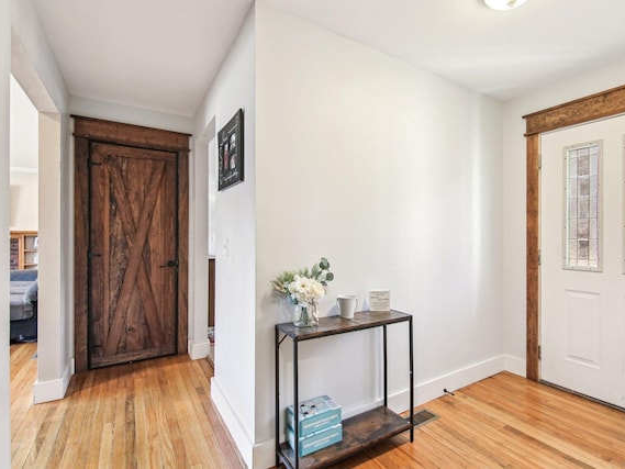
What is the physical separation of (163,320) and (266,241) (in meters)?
2.29

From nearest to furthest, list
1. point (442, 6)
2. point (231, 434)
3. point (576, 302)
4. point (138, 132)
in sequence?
point (442, 6) < point (231, 434) < point (576, 302) < point (138, 132)

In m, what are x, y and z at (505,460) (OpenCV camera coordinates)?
(1.09, 1.27, 1.79)

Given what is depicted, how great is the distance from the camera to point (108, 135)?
125 inches

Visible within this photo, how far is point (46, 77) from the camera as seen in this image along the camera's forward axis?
2.18m

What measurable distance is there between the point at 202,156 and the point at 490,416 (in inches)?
137

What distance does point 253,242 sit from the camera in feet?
5.92

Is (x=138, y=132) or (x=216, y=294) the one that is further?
(x=138, y=132)

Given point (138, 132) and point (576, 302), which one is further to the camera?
point (138, 132)

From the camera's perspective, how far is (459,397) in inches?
98.7

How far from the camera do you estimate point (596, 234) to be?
241 centimetres

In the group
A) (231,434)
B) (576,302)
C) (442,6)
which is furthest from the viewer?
(576,302)

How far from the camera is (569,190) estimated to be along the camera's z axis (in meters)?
2.57

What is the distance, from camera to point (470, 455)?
184cm

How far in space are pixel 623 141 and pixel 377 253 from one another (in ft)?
6.49

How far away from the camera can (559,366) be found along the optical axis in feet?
8.57

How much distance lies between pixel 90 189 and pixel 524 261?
405 centimetres

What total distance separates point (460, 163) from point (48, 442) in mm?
3457

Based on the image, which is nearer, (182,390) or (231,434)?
(231,434)

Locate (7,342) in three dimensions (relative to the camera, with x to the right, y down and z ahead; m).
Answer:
(-1.31, 0.46, 1.47)

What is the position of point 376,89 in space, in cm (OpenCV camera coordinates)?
(44, -99, 222)

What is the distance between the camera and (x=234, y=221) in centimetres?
216

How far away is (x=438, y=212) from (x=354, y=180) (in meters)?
0.87
